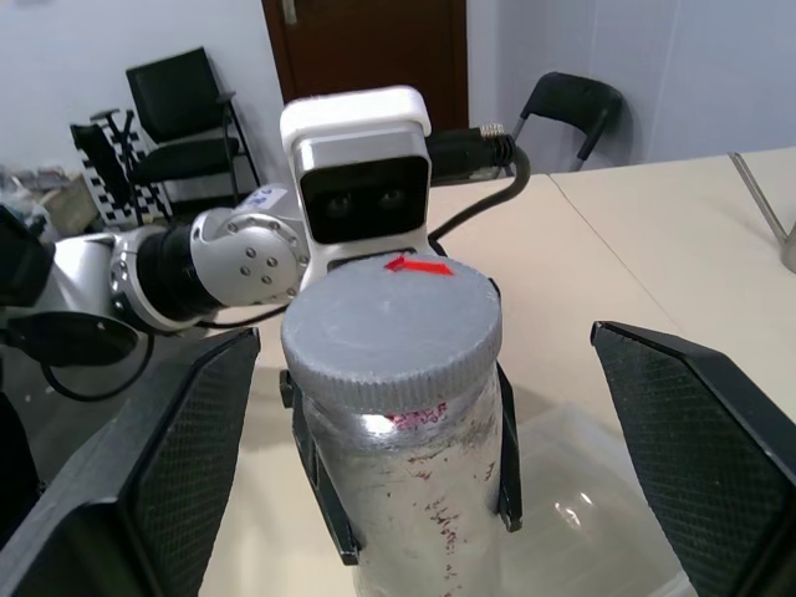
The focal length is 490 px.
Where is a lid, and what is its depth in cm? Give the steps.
Position in the image: (393, 335)
Edges: (282, 343), (500, 323)
Apparent span = √((500 − 282)² + (343 − 323)²) = 219 px
Physical span ≈ 4.3 cm
Depth = focal length × physical span ÷ apparent span = 490 × 4.3 ÷ 219 = 9.6 cm
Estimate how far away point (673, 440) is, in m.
0.08
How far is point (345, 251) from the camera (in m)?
0.18
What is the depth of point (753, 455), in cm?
6.0
